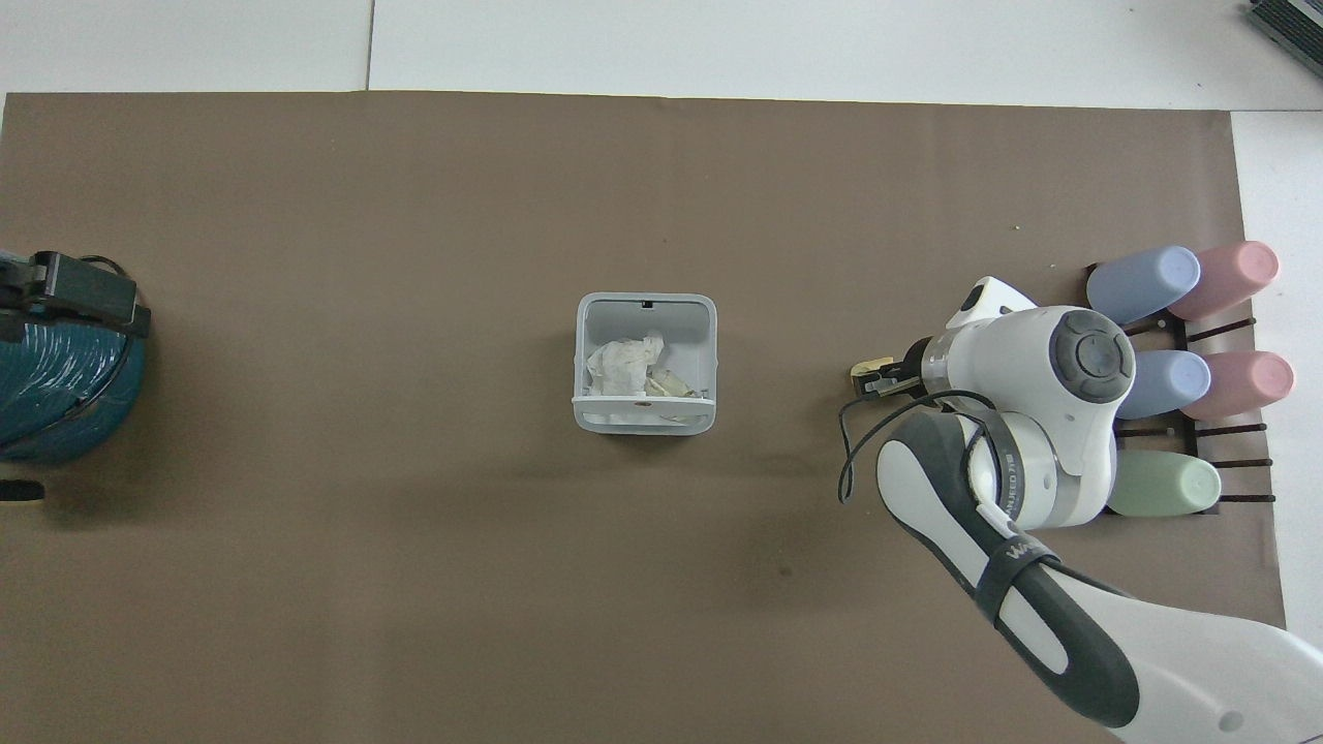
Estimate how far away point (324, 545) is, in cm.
84.2
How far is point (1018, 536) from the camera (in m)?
0.477
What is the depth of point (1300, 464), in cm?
86.8
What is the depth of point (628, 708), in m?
0.823
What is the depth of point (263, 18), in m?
0.947
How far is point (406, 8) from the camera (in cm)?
94.8
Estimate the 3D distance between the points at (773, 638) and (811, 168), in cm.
59.1
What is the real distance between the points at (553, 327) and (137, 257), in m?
0.534
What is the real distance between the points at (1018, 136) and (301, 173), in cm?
93.6
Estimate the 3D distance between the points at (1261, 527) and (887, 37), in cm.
77.0
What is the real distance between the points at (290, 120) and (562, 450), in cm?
56.4
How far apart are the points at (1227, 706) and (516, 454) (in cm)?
68.6
